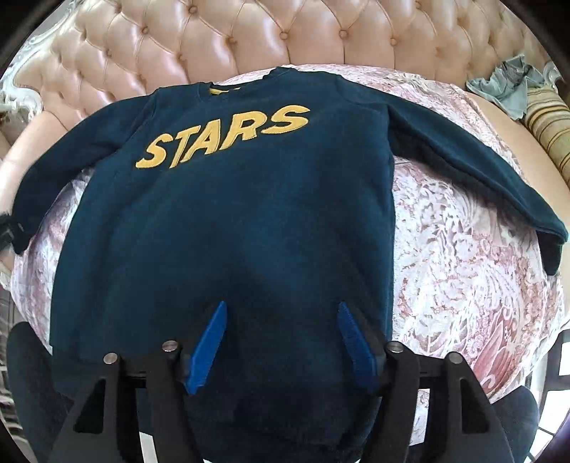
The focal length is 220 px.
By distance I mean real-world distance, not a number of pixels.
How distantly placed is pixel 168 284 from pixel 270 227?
0.066 m

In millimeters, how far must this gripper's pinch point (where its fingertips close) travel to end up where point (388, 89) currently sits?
368

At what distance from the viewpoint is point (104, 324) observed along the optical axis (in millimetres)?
106

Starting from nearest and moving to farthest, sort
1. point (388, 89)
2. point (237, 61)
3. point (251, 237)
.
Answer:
point (251, 237), point (388, 89), point (237, 61)

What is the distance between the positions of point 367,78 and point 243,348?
0.444 metres

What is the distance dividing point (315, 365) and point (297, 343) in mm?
13

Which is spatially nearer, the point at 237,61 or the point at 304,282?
the point at 304,282

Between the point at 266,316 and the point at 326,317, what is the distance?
2.8 cm

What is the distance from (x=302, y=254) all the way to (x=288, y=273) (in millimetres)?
12

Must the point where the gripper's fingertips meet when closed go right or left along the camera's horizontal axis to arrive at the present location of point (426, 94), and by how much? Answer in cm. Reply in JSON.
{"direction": "right", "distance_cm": 26.0}

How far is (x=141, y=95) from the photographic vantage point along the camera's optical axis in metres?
0.397

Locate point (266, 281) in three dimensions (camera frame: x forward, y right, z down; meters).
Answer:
(0.105, -0.008, 0.017)

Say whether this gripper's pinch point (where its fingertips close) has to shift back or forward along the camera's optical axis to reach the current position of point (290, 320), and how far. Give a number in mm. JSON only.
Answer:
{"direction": "back", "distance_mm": 31}

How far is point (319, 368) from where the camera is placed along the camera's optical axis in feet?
0.288

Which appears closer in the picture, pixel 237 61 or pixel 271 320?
pixel 271 320

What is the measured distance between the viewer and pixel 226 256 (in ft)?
0.370

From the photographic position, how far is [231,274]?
0.109 metres

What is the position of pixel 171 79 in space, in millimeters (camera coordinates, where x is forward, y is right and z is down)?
(384, -282, -421)

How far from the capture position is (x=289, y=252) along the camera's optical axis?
4.32 inches

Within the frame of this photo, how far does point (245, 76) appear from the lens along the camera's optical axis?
357 mm

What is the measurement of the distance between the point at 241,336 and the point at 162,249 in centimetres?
7.3

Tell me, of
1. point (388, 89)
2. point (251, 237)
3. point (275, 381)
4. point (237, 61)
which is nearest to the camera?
point (275, 381)

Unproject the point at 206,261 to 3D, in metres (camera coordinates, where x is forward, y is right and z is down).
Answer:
(0.114, -0.041, 0.009)

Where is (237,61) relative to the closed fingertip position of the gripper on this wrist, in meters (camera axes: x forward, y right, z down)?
(0.247, -0.109, -0.471)

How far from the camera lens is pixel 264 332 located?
9.7 centimetres

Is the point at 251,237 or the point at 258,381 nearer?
the point at 258,381

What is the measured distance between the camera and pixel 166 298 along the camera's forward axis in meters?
0.108
